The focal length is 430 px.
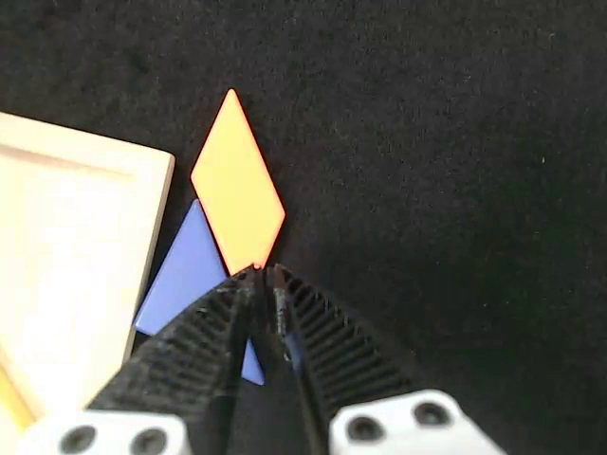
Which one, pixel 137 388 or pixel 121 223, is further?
pixel 121 223

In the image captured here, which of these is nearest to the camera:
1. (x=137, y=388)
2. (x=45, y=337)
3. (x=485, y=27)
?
(x=137, y=388)

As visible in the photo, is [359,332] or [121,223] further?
[121,223]

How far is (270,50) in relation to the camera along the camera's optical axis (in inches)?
6.46

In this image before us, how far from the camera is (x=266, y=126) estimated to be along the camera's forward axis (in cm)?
16.2

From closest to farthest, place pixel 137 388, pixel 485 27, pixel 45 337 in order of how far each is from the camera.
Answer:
pixel 137 388 < pixel 45 337 < pixel 485 27

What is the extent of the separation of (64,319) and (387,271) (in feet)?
0.384

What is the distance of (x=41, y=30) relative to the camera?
6.22 inches

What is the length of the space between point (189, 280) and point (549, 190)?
0.471 feet

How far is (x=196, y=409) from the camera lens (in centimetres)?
7.9

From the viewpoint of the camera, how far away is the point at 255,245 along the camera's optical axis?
153 mm

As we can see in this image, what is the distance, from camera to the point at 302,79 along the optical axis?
0.540 feet

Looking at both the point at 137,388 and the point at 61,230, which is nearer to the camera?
the point at 137,388

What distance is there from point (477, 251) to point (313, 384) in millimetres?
107

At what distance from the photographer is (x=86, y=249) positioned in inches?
6.04

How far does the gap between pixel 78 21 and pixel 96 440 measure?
149 millimetres

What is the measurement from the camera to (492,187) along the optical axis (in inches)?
6.68

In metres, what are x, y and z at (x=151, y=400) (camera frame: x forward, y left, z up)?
(0.081, 0.028, -0.034)

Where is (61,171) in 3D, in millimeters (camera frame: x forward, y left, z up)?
(154, 84, 18)

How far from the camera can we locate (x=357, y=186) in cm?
16.5

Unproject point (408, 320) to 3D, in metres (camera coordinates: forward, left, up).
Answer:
(0.164, -0.042, -0.038)

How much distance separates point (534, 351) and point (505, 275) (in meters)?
0.031

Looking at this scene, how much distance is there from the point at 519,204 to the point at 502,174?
0.044 feet
